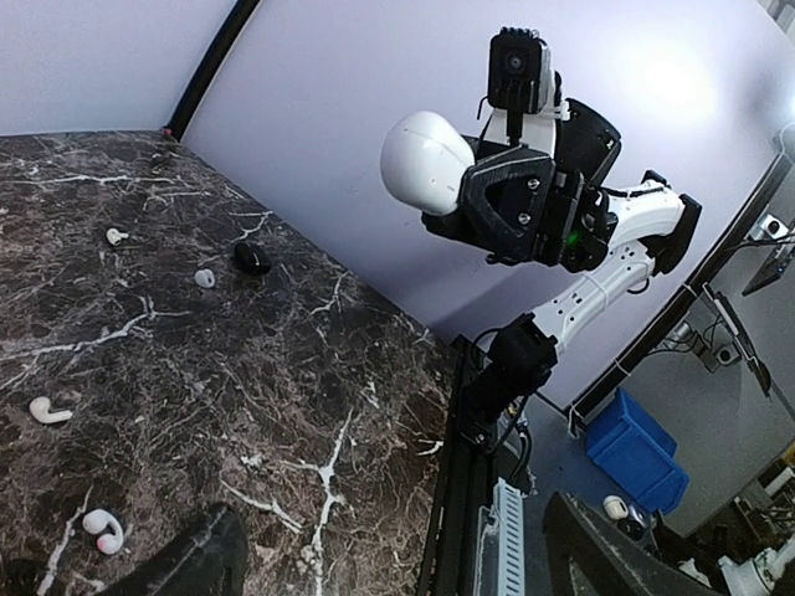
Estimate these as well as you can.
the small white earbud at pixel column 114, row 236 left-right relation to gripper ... Left.
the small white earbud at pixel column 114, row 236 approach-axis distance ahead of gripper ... 32.1cm.
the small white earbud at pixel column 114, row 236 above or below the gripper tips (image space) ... Above.
